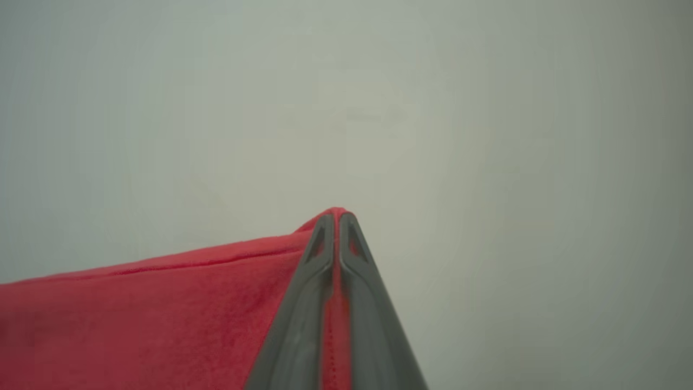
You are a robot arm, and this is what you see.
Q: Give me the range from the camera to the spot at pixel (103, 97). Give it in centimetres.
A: 48.0 cm.
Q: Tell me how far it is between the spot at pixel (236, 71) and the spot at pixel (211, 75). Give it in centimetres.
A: 4.6 cm.
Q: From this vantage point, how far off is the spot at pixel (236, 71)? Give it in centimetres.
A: 44.7 cm.
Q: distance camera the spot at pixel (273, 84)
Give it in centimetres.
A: 44.7 cm.
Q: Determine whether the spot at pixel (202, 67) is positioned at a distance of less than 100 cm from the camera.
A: Yes.
